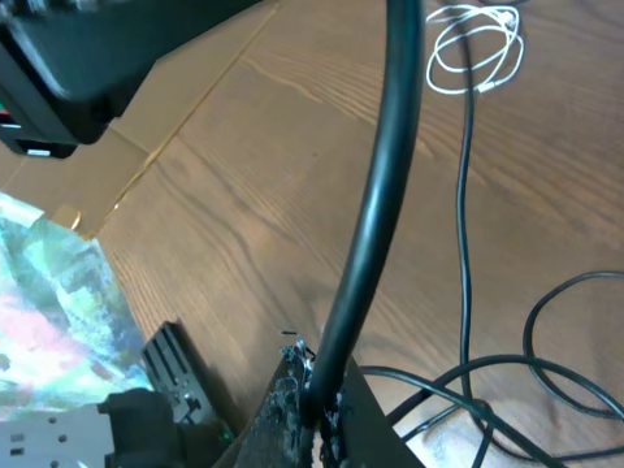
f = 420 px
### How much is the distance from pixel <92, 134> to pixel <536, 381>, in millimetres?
378 millimetres

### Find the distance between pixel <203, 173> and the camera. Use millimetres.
733 millimetres

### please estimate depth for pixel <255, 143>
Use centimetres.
68.8 centimetres

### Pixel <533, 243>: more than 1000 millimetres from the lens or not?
nope

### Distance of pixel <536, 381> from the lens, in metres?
0.353 metres

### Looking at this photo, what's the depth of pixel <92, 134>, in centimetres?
9.9 centimetres

